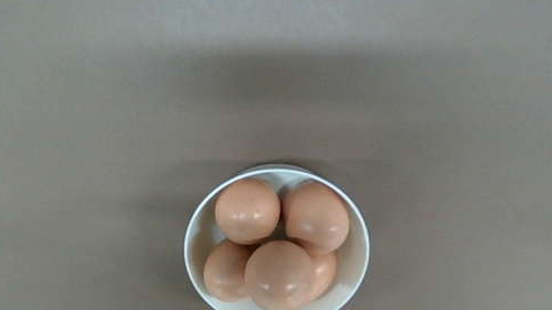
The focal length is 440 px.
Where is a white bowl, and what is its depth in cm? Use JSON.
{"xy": [202, 234], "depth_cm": 28.9}
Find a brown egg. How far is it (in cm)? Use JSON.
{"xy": [247, 206], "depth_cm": 25.7}
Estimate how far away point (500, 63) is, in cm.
27.4
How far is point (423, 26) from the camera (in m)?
0.264
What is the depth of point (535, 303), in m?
0.353
